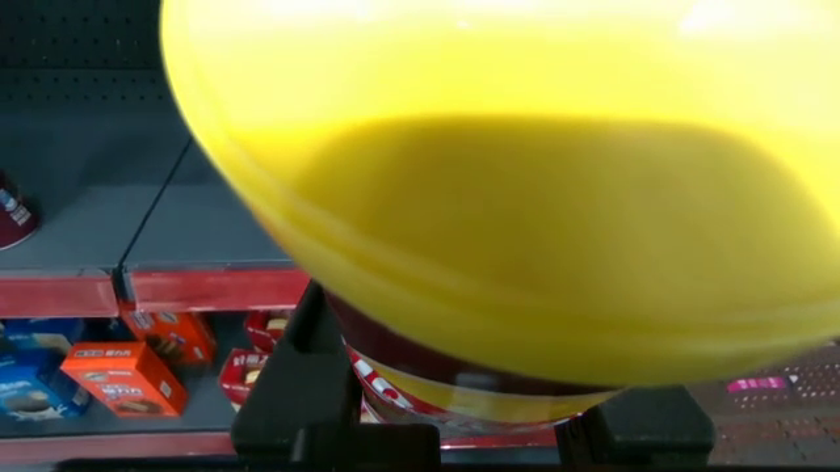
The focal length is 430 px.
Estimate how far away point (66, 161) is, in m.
0.511
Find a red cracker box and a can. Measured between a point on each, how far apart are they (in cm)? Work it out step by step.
Red cracker box: pixel (118, 369), depth ~ 59.0 cm
Can: pixel (19, 220), depth ~ 42.2 cm
Gap in the image plane ~ 20.2 cm
Depth gap = 59.0 - 42.2 = 16.8 cm
Total distance = sqrt(gap in the image plane**2 + depth gap**2) = sqrt(20.2**2 + 16.8**2) = 26.3 cm
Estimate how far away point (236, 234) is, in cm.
43.3
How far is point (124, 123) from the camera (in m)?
0.566
